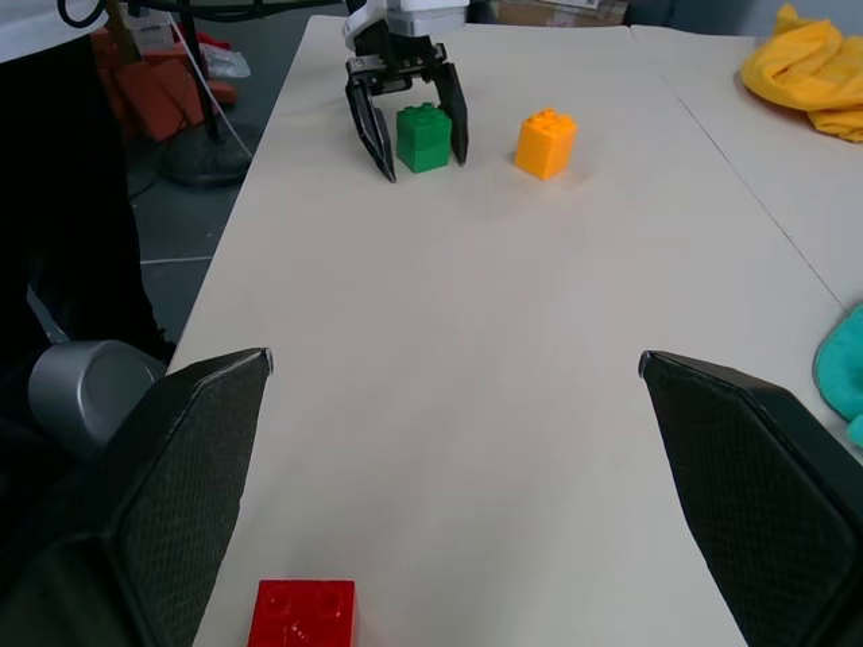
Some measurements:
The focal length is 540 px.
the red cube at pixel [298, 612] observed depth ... 0.160 metres
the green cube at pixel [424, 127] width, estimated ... 0.040 metres
